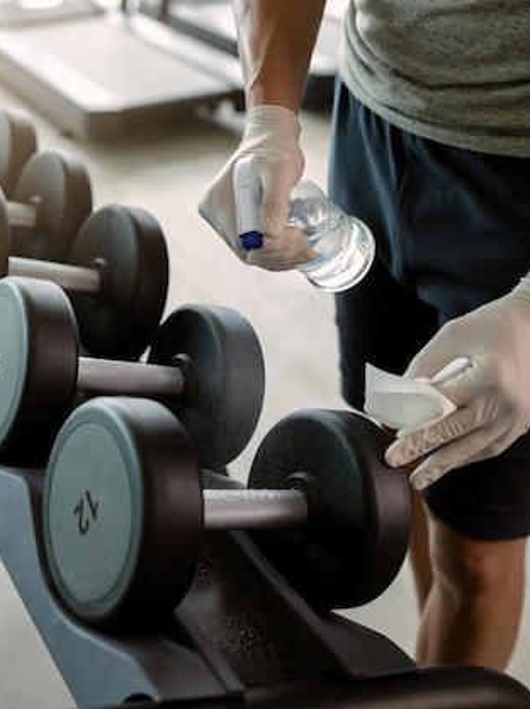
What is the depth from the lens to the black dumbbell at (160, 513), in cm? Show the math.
Opposite edges: (41, 513), (410, 513)
True span across the line of sight ≈ 30.9 cm
Span in the image = 410 − 41 = 369 px
Focal length ≈ 1030 px
Distance from the camera = focal length × true span / span in the image = 1030 × 30.9 / 369 = 86.3 cm
